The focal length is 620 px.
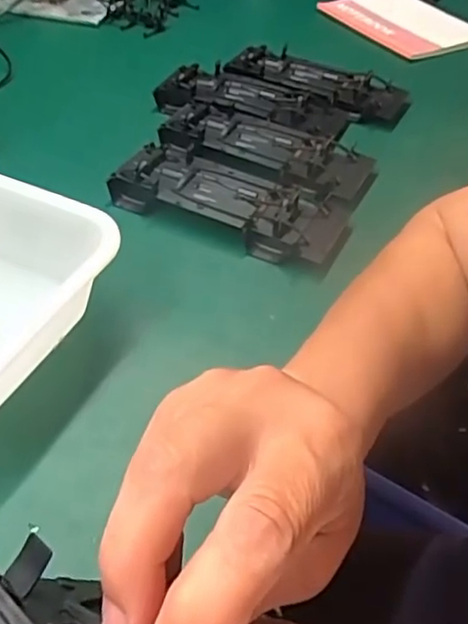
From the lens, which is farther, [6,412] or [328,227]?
[328,227]

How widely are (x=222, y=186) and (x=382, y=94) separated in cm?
25.1

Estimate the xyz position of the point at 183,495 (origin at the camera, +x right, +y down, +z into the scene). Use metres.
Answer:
(-0.013, 0.047, 0.165)

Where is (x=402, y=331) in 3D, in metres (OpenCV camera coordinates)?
(0.080, 0.009, 0.301)

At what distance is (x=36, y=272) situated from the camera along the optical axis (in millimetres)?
444

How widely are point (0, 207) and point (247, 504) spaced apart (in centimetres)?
34.7

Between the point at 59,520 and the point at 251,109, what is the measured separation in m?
0.423

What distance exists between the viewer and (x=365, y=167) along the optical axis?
22.12 inches

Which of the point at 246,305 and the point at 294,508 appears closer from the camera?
the point at 294,508

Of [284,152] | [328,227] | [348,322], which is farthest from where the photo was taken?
[284,152]

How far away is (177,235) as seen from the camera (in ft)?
1.603

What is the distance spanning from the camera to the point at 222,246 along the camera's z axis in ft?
1.593

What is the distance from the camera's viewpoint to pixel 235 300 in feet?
1.489

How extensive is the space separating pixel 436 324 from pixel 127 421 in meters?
0.185

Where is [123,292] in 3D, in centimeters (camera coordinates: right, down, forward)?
(-7.9, -1.4, 44.1)

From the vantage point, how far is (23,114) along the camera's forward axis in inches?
27.32

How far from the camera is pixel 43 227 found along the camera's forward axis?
1.399 feet

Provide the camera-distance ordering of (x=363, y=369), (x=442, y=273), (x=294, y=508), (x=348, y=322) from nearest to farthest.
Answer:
(x=294, y=508) → (x=363, y=369) → (x=348, y=322) → (x=442, y=273)

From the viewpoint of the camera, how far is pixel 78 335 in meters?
0.408

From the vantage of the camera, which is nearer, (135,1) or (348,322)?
(348,322)

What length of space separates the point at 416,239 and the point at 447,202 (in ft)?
0.119

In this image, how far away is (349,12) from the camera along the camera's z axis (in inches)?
32.83
